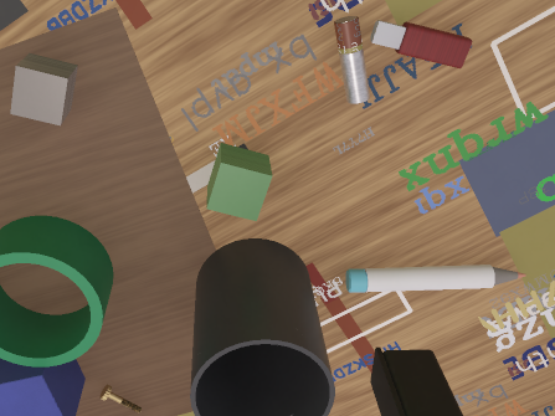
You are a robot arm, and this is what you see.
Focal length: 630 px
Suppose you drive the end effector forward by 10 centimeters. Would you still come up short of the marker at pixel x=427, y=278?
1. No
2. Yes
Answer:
2
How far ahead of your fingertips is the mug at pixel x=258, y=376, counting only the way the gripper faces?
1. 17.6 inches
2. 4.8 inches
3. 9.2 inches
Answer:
3
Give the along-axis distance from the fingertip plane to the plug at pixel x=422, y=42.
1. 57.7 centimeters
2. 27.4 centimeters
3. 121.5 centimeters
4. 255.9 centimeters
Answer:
2
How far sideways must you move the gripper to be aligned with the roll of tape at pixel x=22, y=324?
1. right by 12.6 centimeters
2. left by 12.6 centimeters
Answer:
2
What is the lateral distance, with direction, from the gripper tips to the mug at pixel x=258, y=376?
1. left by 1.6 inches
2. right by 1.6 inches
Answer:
2
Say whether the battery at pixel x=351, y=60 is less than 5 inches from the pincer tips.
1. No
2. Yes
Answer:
1
